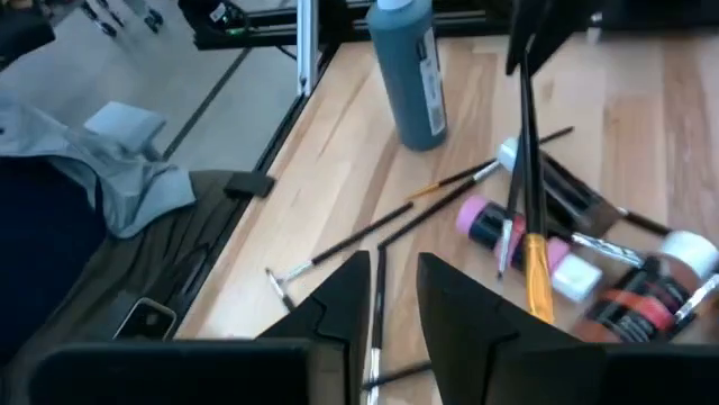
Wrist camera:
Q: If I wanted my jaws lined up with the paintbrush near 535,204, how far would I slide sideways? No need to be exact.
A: Right 53 millimeters.
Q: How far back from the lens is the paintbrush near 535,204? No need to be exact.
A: About 132 millimeters.
